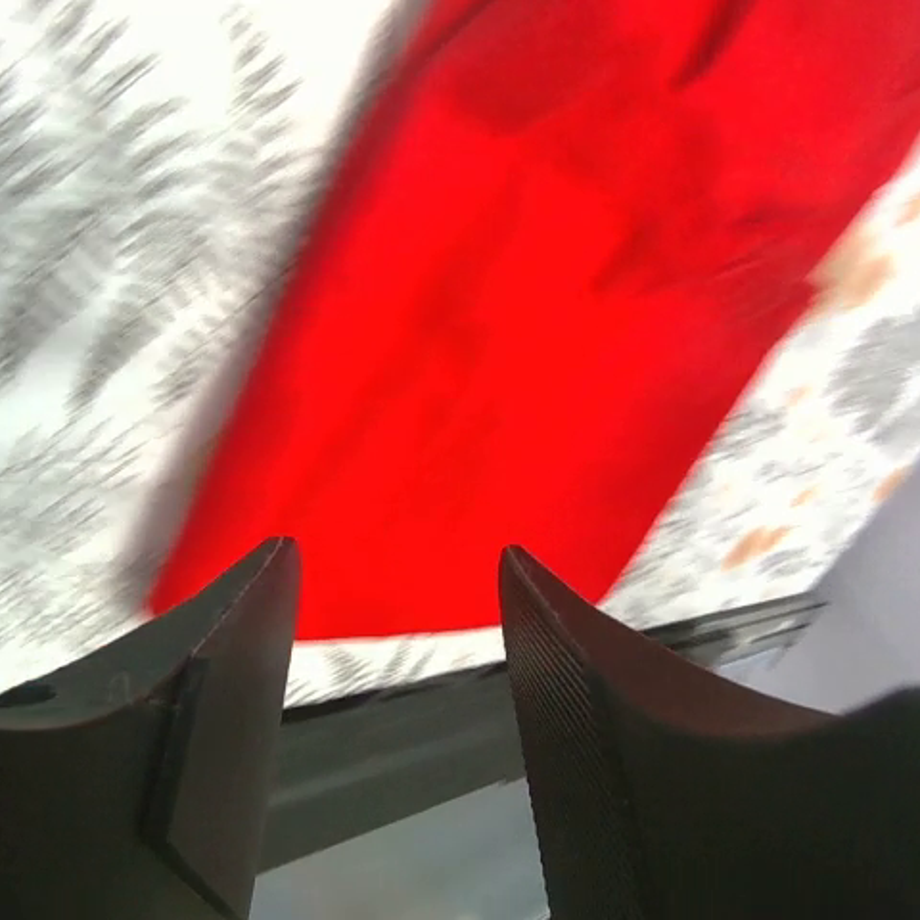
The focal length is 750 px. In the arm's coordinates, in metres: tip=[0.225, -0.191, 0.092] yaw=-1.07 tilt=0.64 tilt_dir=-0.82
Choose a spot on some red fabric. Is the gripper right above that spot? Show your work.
Red fabric: at (577, 221)
Where the gripper would land: (238, 392)
Error right in the picture: about 0.101 m
Error up in the picture: about 0.024 m
Picture right, in the arm's axes = (cos(yaw), sin(yaw)) = (cos(-1.07), sin(-1.07)) = (0.480, -0.877)
Picture up, in the arm's axes = (-sin(yaw), cos(yaw)) = (0.877, 0.480)
Move = error right * picture right + error up * picture up = 0.101 * (0.480, -0.877) + 0.024 * (0.877, 0.480) = (0.070, -0.077) m
Goal = tip + move = (0.225, -0.191) + (0.070, -0.077) = (0.295, -0.268) m
Distance to move = sqrt(0.070^2 + (-0.077)^2) = 0.104 m
Lined up (within 0.02 m)? 0.104 >= 0.02, so no
